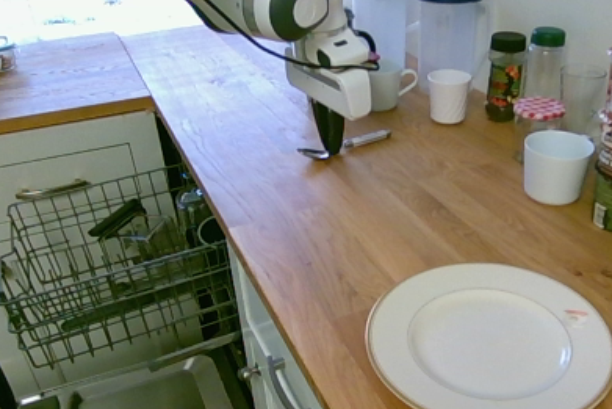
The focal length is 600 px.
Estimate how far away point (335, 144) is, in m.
1.011
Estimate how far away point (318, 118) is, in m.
1.019
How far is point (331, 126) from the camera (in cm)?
99.3
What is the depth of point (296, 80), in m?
1.013
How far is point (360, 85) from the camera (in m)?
0.894
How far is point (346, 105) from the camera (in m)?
0.900
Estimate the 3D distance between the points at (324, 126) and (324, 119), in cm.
1.1
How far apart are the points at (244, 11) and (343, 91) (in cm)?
17.5
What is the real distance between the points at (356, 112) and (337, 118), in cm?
7.7
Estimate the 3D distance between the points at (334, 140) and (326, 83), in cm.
10.4
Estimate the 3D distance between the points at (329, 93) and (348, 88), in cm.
6.1
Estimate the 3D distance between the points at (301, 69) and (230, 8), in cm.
19.5
